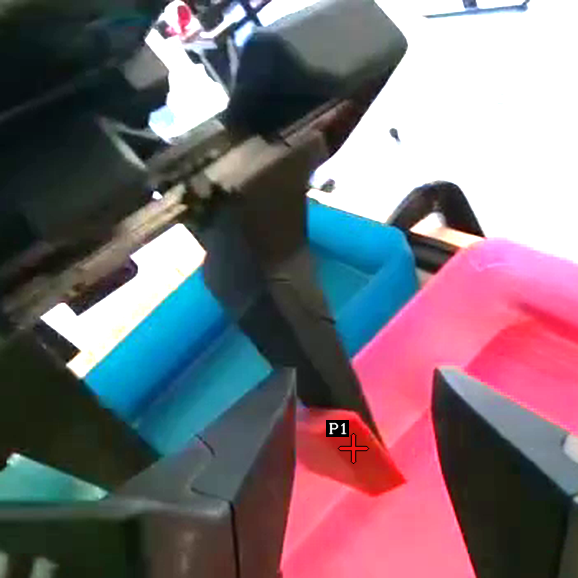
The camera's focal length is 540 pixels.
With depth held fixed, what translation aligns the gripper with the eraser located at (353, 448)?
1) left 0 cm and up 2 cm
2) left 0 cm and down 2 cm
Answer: 2
